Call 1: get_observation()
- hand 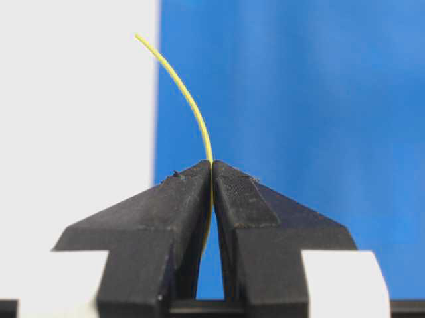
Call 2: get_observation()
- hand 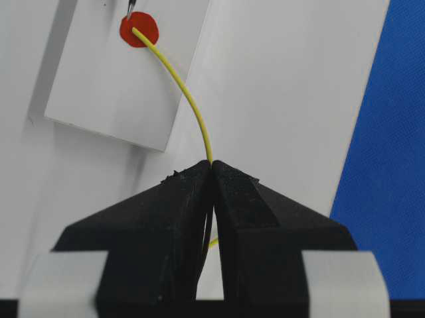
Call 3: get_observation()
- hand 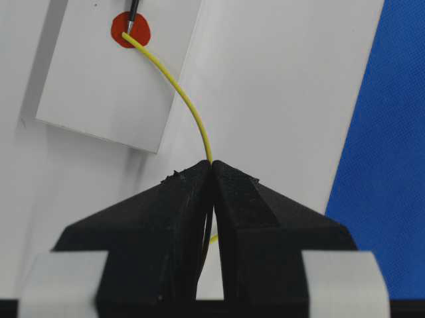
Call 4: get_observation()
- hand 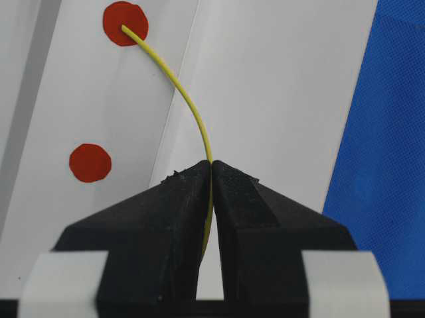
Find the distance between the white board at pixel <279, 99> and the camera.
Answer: 19.9 cm
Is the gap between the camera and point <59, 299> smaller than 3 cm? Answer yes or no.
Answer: no
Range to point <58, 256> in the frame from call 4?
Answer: 6.9 cm
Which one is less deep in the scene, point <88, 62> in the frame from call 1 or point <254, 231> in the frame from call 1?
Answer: point <254, 231> in the frame from call 1
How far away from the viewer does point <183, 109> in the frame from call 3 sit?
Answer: 20.4 cm
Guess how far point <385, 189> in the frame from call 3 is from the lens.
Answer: 22.3 cm
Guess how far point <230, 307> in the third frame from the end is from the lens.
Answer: 7.1 cm
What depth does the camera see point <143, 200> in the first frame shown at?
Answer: 9.8 cm
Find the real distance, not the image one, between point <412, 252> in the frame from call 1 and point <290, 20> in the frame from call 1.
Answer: 18.3 cm
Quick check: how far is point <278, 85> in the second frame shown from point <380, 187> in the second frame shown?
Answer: 7.8 cm
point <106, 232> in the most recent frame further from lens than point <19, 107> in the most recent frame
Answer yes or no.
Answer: no
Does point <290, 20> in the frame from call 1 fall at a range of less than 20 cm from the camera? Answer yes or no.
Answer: no
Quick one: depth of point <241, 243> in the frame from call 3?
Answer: 7.3 cm
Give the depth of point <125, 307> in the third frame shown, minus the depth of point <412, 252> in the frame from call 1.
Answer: -23.3 cm
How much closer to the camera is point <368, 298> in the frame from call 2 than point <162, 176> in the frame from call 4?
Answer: 13.3 cm
